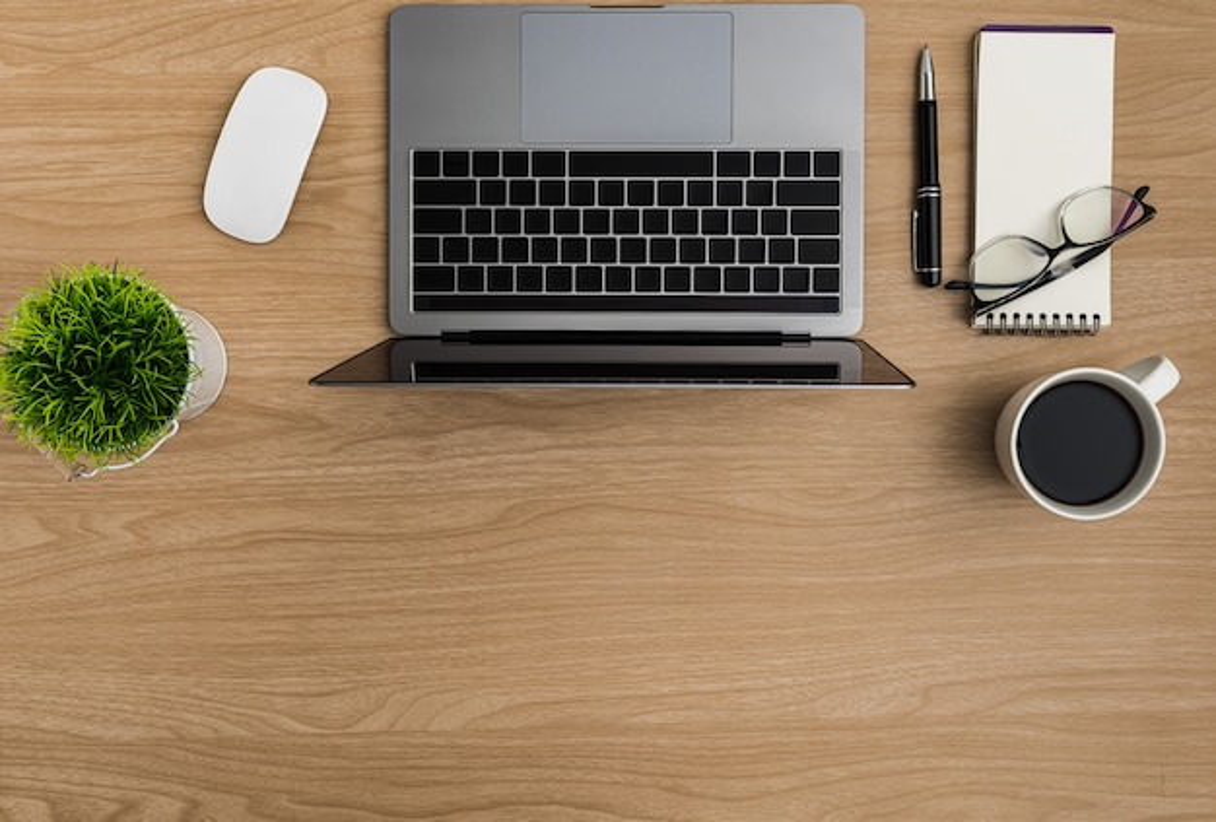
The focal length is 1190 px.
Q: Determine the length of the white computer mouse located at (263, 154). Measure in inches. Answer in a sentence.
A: The overall length of the white computer mouse located at (263, 154) works out to 4.3 inches.
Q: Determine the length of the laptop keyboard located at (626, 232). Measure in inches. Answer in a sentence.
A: The overall length of the laptop keyboard located at (626, 232) works out to 10.5 inches.
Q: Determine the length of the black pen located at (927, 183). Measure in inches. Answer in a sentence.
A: The overall length of the black pen located at (927, 183) works out to 5.9 inches.
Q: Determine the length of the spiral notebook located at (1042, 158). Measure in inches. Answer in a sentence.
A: The overall length of the spiral notebook located at (1042, 158) works out to 7.5 inches.
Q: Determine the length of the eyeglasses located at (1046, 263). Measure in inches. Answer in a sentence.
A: The overall length of the eyeglasses located at (1046, 263) works out to 5.3 inches.
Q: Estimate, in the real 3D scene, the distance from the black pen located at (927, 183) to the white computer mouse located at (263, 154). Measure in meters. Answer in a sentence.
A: The distance of the black pen located at (927, 183) from the white computer mouse located at (263, 154) is about 0.417 meters.
